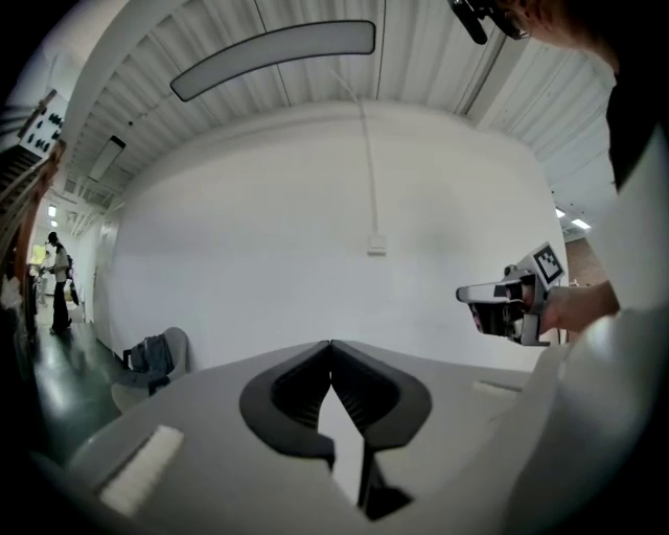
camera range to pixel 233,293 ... 29 inches
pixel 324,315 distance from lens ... 28 inches
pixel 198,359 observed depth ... 28 inches
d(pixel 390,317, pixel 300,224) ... 25 inches
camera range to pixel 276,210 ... 31 inches
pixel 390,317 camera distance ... 27 inches
